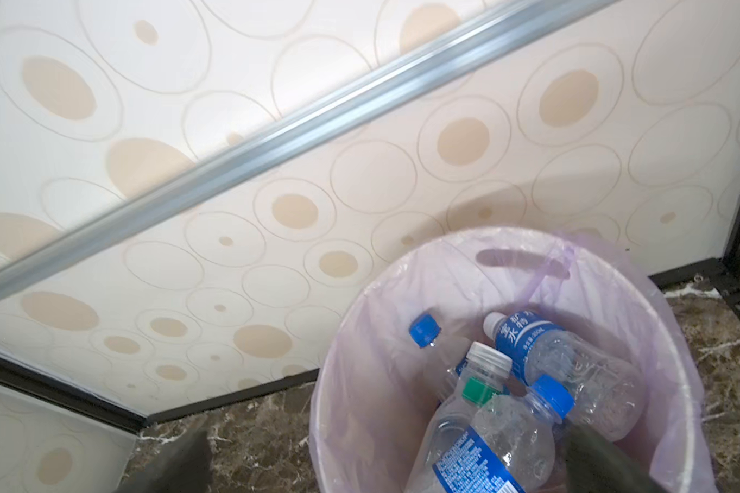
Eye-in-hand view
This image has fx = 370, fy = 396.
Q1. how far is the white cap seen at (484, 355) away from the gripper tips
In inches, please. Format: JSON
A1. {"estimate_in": 10.4}

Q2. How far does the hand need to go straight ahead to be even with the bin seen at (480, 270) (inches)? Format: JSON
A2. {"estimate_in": 10.3}

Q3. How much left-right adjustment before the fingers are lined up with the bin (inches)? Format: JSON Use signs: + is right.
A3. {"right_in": 4.0}

